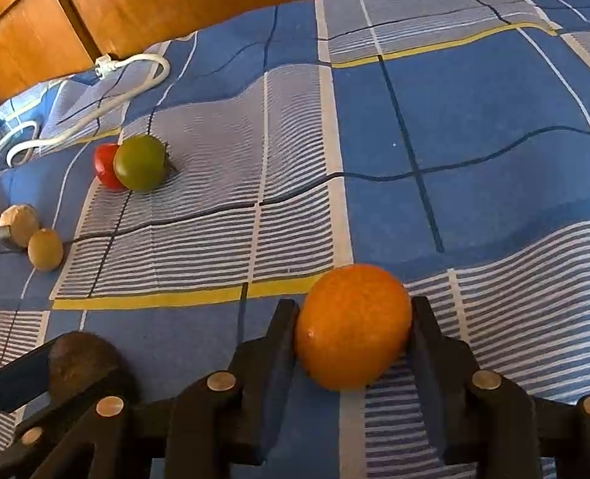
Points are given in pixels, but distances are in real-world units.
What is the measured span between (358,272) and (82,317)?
15.0 cm

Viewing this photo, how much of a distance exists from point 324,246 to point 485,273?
0.063 meters

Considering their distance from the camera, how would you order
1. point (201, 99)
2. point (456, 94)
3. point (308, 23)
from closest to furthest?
1. point (456, 94)
2. point (201, 99)
3. point (308, 23)

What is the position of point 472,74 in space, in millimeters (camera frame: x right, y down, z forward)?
(98, -93, 181)

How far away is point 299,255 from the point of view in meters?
0.151

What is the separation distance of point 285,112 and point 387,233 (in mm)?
103

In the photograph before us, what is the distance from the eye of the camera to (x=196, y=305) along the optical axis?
0.154m

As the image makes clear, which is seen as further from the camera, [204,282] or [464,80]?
[464,80]

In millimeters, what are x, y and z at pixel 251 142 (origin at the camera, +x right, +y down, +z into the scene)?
(-25, -53, 204)

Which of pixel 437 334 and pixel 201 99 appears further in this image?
pixel 201 99

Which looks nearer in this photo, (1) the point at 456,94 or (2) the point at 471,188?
(2) the point at 471,188

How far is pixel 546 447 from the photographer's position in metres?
0.059

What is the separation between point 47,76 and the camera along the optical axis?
1.351 ft

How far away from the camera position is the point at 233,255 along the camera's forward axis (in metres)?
0.163

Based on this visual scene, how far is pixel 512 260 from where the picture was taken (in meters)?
0.115

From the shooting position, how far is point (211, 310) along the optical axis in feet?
0.492

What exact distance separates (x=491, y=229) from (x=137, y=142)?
188mm

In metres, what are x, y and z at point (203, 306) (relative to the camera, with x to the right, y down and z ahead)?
(-0.038, 0.028, 0.153)

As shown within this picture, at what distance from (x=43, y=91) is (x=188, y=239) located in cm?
42.6

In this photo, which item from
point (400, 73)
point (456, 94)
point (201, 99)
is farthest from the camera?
point (201, 99)

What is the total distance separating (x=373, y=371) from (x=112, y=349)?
0.346ft

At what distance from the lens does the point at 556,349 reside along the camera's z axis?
0.296 ft

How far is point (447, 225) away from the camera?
136 mm
